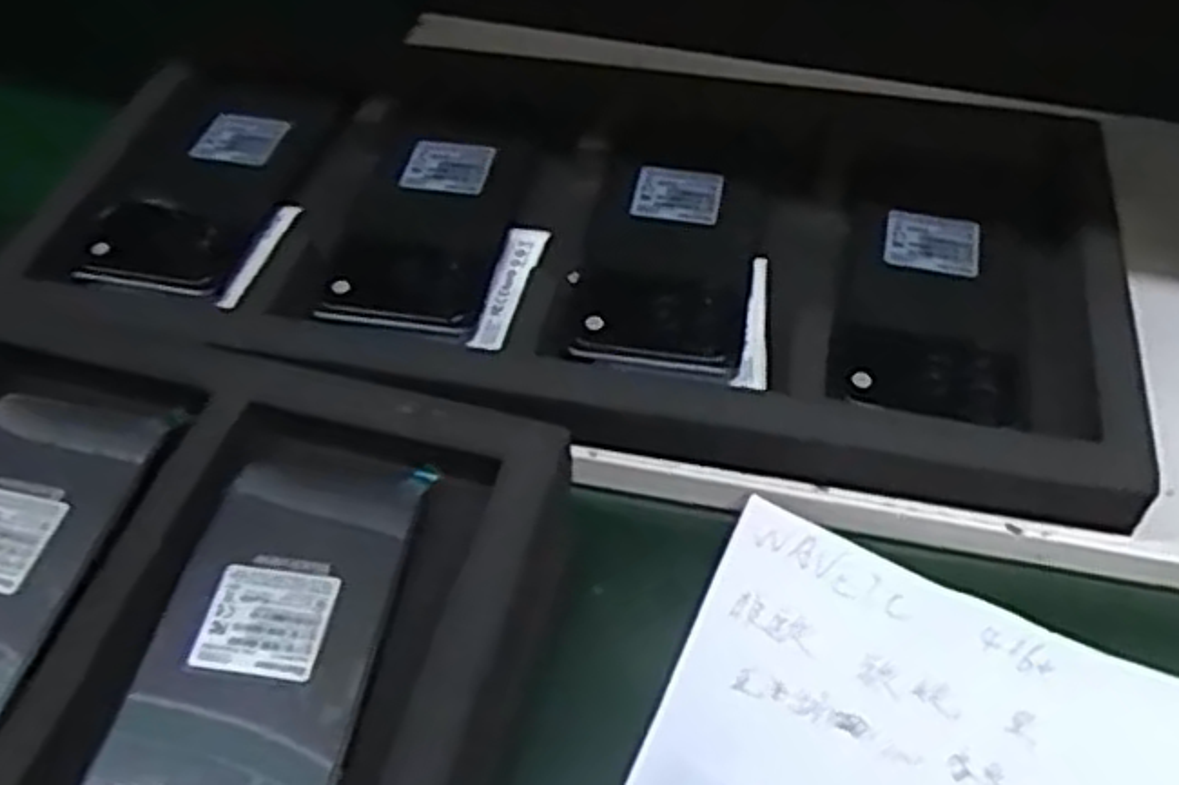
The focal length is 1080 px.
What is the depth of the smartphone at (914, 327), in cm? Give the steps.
Edge pixels: (943, 200), (941, 418)
Real size parallel to the image plane: about 9.3 cm
Size in the image = sqrt((943 - 941)^2 + (418 - 200)^2) = 218 px
Distance from the camera = focal length * real size / size in the image = 1080 * 9.3 / 218 = 46.1 cm
